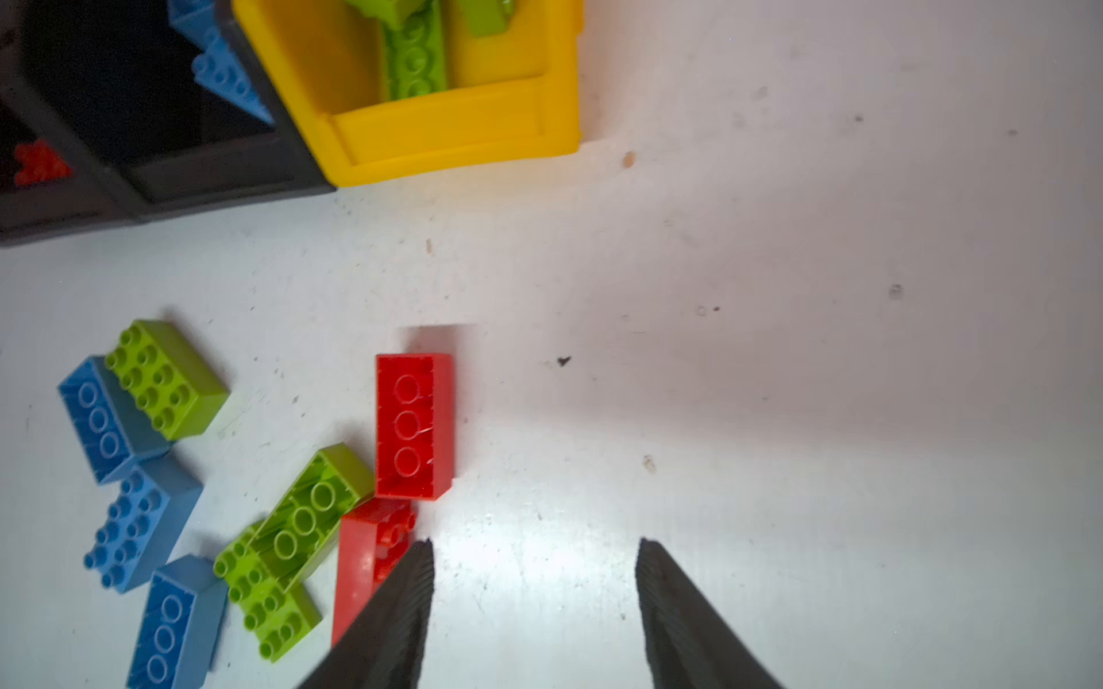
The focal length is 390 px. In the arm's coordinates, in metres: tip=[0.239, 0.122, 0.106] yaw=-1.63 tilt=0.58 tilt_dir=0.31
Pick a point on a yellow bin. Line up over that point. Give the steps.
Yellow bin: at (507, 111)
Spot straight below the gripper: (570, 467)
Gap right in the picture ≈ -0.021 m
Gap up in the picture ≈ 0.145 m
Picture right, in the arm's axes = (cos(yaw), sin(yaw)) = (cos(-1.63), sin(-1.63)) = (-0.059, -0.998)
Picture up, in the arm's axes = (-sin(yaw), cos(yaw)) = (0.998, -0.059)
Move = gap right · picture right + gap up · picture up = -0.021 · (-0.059, -0.998) + 0.145 · (0.998, -0.059) = (0.146, 0.012) m
Target = tip + move = (0.239, 0.122) + (0.146, 0.012) = (0.385, 0.134) m
Distance to move = √(0.146² + 0.012²) = 0.146 m
Lined up before moving (within 0.02 m)? 0.146 ≥ 0.02, so no
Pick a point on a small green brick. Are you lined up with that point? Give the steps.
Small green brick: at (178, 391)
Spot straight below the gripper: (570, 467)
Gap right in the picture ≈ -0.212 m
Gap up in the picture ≈ 0.033 m
Picture right, in the arm's axes = (cos(yaw), sin(yaw)) = (cos(-1.63), sin(-1.63)) = (-0.059, -0.998)
Picture up, in the arm's axes = (-sin(yaw), cos(yaw)) = (0.998, -0.059)
Move = gap right · picture right + gap up · picture up = -0.212 · (-0.059, -0.998) + 0.033 · (0.998, -0.059) = (0.045, 0.210) m
Target = tip + move = (0.239, 0.122) + (0.045, 0.210) = (0.284, 0.332) m
Distance to move = √(0.045² + 0.210²) = 0.215 m
Lined up (within 0.02 m)? 0.215 ≥ 0.02, so no
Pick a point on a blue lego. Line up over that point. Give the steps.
Blue lego: at (116, 434)
Spot straight below the gripper: (570, 467)
Gap right in the picture ≈ -0.258 m
Gap up in the picture ≈ 0.010 m
Picture right, in the arm's axes = (cos(yaw), sin(yaw)) = (cos(-1.63), sin(-1.63)) = (-0.059, -0.998)
Picture up, in the arm's axes = (-sin(yaw), cos(yaw)) = (0.998, -0.059)
Move = gap right · picture right + gap up · picture up = -0.258 · (-0.059, -0.998) + 0.010 · (0.998, -0.059) = (0.025, 0.257) m
Target = tip + move = (0.239, 0.122) + (0.025, 0.257) = (0.264, 0.379) m
Distance to move = √(0.025² + 0.257²) = 0.258 m
Lined up before moving (within 0.02 m)? 0.258 ≥ 0.02, so no
